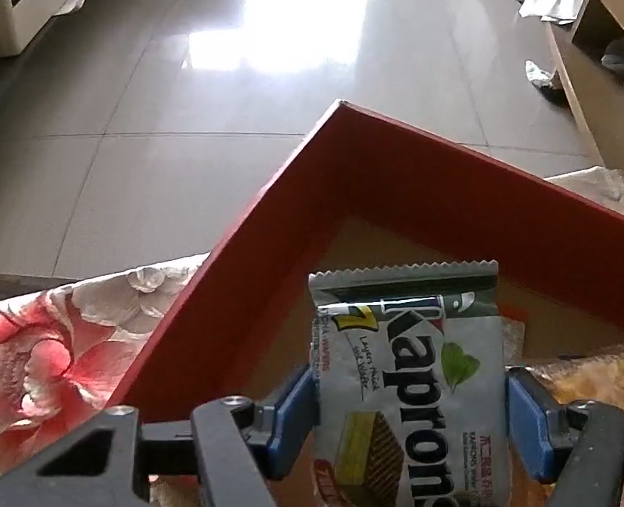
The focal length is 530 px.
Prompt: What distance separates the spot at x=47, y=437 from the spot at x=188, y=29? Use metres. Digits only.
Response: 0.873

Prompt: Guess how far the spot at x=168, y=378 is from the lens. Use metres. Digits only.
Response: 0.185

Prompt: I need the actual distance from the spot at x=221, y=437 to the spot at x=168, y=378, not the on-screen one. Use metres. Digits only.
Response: 0.103

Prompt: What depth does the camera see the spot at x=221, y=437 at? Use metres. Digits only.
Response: 0.090

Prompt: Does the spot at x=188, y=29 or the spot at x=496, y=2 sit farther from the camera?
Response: spot at x=496, y=2

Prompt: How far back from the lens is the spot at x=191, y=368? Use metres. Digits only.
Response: 0.199

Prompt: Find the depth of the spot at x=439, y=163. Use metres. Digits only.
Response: 0.242

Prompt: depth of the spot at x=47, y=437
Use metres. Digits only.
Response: 0.215

